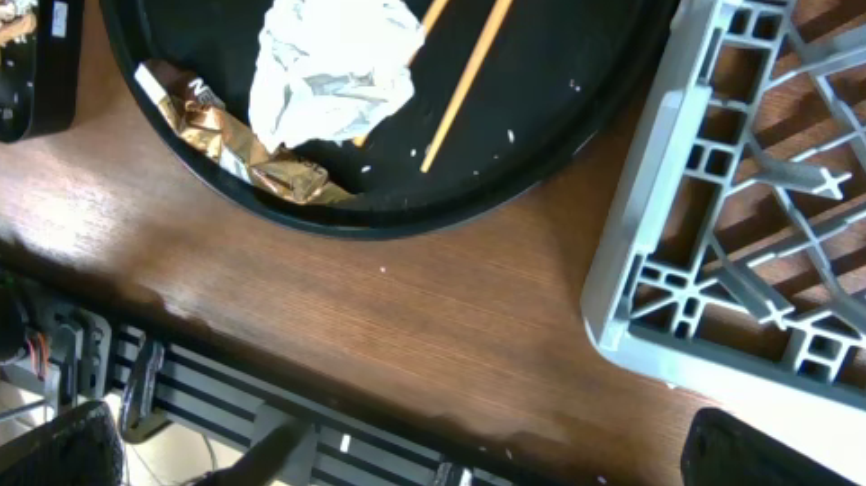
Does the gold foil wrapper have to be pushed rightward to align with the gripper, assuming the gripper remains in place? Reply YES or NO.
Answer: YES
Moving the gripper 20cm ahead, are its fingertips left short of the gold foil wrapper? Reply YES or NO.
Answer: YES
